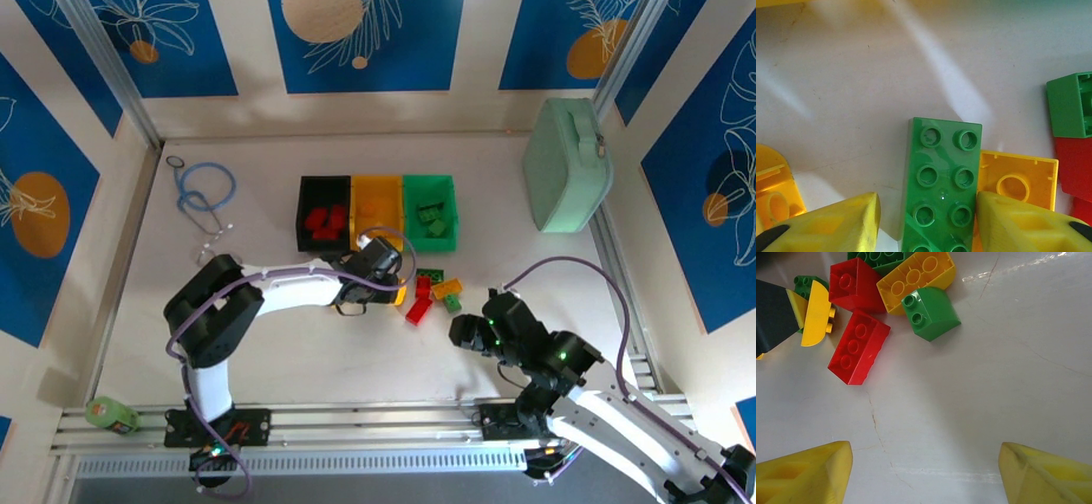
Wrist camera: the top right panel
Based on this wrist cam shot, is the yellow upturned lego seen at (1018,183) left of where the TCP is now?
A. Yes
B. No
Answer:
B. No
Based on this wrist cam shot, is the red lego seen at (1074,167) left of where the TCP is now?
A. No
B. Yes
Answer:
A. No
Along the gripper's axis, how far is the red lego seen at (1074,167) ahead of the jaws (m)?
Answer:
0.018 m
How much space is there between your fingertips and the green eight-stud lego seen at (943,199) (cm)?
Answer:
0.9 cm
